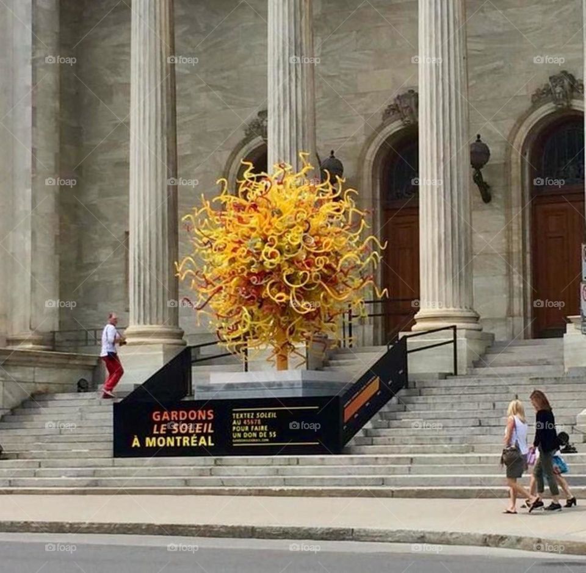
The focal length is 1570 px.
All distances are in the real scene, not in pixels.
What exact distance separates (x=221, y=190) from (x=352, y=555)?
21.6 m

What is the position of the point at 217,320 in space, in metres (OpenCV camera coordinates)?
(-1.36, 0.60, 28.06)

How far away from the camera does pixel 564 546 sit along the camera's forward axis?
16.0 meters

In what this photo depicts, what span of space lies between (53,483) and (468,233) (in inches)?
355

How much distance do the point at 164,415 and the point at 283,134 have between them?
23.1ft

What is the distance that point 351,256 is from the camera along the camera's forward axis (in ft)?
88.7

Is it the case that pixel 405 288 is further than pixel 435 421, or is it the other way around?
pixel 405 288

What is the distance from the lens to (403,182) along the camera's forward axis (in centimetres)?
3559

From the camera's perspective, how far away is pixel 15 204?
35656 millimetres

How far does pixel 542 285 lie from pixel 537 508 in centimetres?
1474

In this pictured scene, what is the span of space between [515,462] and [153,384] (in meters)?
11.0

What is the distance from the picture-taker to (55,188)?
3647cm

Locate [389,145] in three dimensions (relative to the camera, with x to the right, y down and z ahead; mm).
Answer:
(2182, -3207, 35719)

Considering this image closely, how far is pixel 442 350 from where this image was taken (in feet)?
94.2

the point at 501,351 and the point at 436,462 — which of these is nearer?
the point at 436,462

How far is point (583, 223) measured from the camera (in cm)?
3325

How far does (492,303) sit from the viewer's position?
33.7 meters

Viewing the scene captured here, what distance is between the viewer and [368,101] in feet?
118

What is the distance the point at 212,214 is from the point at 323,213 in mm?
1914

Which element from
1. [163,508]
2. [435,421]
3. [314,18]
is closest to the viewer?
[163,508]

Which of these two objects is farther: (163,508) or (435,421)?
(435,421)

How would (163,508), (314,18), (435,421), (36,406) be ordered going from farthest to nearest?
(314,18)
(36,406)
(435,421)
(163,508)

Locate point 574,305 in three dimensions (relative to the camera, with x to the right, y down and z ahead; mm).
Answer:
(5941, 405, 33188)
